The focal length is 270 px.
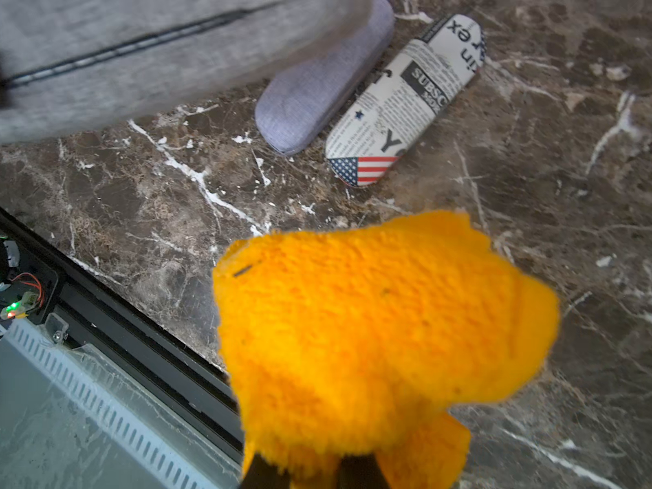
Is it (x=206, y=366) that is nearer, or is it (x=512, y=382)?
(x=512, y=382)

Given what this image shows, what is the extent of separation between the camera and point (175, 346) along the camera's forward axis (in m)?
0.301

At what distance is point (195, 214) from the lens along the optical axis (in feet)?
1.007

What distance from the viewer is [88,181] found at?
0.340 meters

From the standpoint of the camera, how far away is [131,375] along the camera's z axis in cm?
30.9

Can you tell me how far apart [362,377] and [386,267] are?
0.024m

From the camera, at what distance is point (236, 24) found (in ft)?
0.256

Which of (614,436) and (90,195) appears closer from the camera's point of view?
(614,436)

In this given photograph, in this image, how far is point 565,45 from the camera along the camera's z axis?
24.9 cm

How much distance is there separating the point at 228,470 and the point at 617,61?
50.0cm

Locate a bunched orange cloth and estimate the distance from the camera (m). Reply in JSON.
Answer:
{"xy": [368, 330], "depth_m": 0.063}

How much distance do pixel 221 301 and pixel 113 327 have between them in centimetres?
34.3

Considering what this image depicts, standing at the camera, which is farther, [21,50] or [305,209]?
[305,209]

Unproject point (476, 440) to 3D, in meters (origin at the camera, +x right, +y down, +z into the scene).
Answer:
(0.128, 0.157, 0.242)

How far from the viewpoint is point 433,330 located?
6.4cm

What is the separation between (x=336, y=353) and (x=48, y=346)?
1.493ft

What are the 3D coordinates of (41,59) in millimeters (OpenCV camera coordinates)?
(-82, -50, 74)

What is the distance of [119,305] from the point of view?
12.56 inches
